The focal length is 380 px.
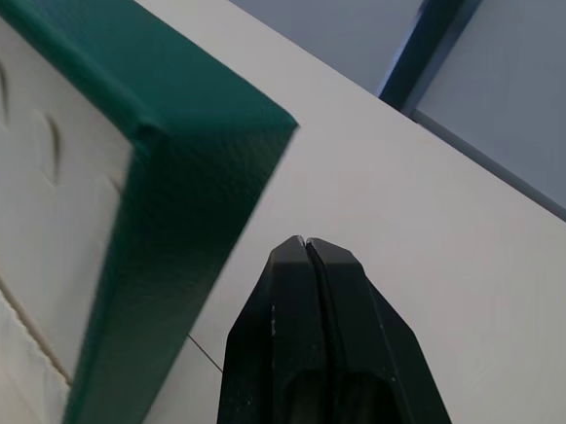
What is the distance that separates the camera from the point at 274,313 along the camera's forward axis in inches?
2.57

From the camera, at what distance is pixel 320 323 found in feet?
0.212

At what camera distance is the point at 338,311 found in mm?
66

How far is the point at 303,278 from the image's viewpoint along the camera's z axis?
7.3 centimetres

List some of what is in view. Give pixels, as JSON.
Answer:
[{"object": "lid", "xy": [193, 169]}]

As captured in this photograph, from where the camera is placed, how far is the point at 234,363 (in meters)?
0.063

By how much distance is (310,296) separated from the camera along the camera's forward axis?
0.228 ft

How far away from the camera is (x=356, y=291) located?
0.231 feet

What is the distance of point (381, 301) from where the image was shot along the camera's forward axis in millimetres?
72
